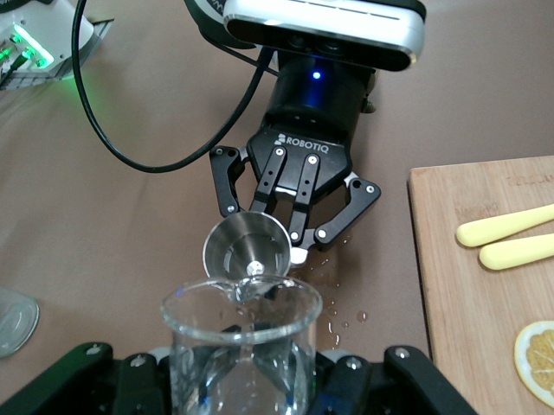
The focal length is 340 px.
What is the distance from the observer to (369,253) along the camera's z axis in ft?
1.083

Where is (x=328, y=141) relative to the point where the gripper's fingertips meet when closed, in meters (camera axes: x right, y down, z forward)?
(0.044, -0.105, 0.061)

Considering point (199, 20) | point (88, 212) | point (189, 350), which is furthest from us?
point (88, 212)

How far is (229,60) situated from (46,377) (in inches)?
21.67

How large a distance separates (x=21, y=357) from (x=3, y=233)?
206 millimetres

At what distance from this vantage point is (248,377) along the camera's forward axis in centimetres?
10.4

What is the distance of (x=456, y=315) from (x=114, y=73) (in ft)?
2.226

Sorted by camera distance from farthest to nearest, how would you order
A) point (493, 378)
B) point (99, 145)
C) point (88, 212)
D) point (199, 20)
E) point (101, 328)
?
point (99, 145)
point (88, 212)
point (101, 328)
point (199, 20)
point (493, 378)

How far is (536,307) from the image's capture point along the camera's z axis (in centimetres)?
25.4

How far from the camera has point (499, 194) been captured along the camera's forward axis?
0.305 m

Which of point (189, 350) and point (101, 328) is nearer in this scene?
point (189, 350)

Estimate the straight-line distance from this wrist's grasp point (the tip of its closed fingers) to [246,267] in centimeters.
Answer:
4.1

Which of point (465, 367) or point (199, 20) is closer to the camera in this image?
point (465, 367)

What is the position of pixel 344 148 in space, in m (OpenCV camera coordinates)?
(0.044, -0.040, 0.222)

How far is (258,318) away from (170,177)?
1.157 ft

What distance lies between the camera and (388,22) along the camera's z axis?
0.554 feet

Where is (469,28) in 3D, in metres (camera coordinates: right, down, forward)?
(0.257, -0.245, 0.448)

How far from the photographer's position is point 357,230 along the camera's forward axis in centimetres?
34.5

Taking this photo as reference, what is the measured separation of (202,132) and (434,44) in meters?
0.343

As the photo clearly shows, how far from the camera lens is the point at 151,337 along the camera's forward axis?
13.64 inches

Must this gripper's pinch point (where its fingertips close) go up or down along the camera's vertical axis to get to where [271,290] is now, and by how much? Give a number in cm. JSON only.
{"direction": "up", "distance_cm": 2.2}

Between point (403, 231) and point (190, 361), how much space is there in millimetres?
273

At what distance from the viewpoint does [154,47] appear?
0.643m

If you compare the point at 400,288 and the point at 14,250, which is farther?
the point at 14,250

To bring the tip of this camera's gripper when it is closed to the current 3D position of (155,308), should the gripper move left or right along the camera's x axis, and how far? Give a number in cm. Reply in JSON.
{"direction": "left", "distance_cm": 12.3}

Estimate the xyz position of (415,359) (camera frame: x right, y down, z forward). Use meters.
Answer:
(0.042, 0.047, 0.103)

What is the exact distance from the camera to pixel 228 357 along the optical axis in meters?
0.106
